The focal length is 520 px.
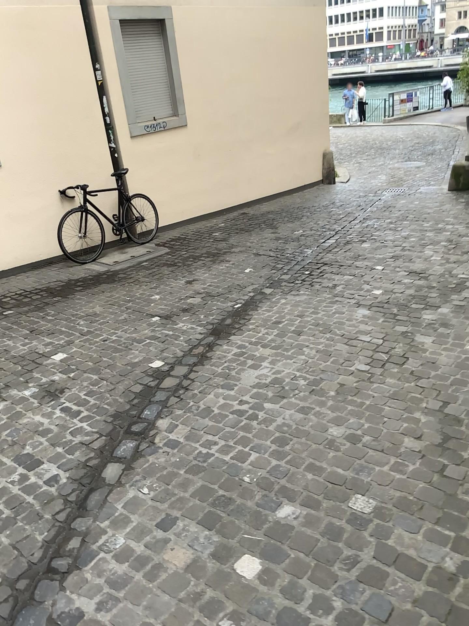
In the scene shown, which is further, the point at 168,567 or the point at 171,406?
the point at 171,406

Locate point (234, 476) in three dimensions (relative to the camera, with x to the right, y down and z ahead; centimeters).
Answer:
(1, 80, 243)

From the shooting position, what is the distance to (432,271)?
4844 millimetres

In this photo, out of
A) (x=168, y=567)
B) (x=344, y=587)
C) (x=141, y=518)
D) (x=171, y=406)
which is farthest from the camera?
(x=171, y=406)

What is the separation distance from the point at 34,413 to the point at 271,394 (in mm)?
1428

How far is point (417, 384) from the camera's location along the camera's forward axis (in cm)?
307

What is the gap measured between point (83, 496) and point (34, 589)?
0.51m

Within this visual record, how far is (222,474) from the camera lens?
8.05ft

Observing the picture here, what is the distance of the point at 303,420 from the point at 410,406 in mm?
599

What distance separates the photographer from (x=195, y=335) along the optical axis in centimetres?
410

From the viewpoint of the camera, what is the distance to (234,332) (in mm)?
4074

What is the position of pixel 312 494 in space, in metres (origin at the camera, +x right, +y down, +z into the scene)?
(0.34, 0.82, 2.26)

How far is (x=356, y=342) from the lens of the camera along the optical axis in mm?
3676

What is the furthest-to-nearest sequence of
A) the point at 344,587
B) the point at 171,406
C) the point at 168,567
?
the point at 171,406 > the point at 168,567 > the point at 344,587

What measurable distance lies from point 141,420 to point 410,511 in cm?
153

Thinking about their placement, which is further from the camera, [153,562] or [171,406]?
[171,406]

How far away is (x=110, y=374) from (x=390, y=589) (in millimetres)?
2307

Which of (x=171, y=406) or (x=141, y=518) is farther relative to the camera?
(x=171, y=406)

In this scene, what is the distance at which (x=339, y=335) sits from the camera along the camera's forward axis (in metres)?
3.82

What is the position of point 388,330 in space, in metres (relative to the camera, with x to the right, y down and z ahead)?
(1.14, 0.18, 3.82)

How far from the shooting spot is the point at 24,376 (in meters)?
3.57

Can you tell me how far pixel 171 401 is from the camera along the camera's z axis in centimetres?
316

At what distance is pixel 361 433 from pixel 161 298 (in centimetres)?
277
